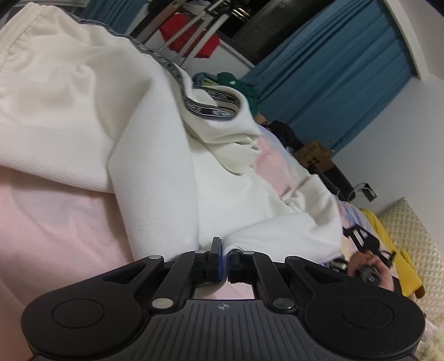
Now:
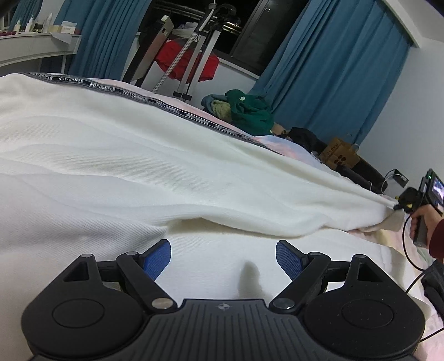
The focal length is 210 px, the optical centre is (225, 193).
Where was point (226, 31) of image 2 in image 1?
[235, 16]
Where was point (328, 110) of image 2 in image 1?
[313, 113]
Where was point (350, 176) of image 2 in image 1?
[321, 180]
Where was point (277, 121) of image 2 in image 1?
[261, 111]
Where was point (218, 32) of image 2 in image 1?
[227, 16]
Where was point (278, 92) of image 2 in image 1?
[269, 84]
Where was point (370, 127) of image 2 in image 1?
[351, 139]
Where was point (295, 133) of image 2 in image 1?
[276, 127]
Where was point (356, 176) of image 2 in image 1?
[326, 180]
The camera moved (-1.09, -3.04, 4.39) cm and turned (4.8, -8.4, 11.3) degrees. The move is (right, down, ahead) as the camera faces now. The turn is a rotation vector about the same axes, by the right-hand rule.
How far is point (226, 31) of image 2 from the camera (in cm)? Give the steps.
Same point in image 1: (235, 16)
Lens distortion: too large to triangulate
Depth by eye ≈ 154.1 cm
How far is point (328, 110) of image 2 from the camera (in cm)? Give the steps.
Same point in image 1: (313, 113)
Lens distortion: too large to triangulate
Depth by eye ≈ 179.7 cm
